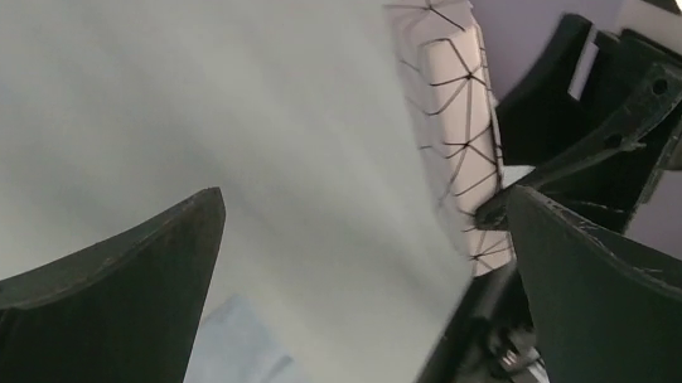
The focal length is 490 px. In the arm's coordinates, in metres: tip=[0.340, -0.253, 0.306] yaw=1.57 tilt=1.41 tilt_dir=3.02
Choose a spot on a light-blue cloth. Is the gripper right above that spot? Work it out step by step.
Light-blue cloth: pixel (245, 382)
Where the gripper would land: (117, 305)
Error right in the image ≈ 0.108 m
Error up in the image ≈ -0.050 m
Image right, in the arm's axes = (cos(yaw), sin(yaw)) = (cos(1.57), sin(1.57)) = (0.001, 1.000)
Image up, in the arm's axes = (-sin(yaw), cos(yaw)) = (-1.000, 0.001)
Move = error right · image right + error up · image up = 0.108 · (0.001, 1.000) + (-0.050) · (-1.000, 0.001) = (0.050, 0.108) m
New position = tip + move = (0.340, -0.253) + (0.050, 0.108) = (0.390, -0.145) m
Length of the move = √(0.050² + 0.108²) = 0.119 m
Lined up (within 0.02 m)? 0.119 ≥ 0.02, so no
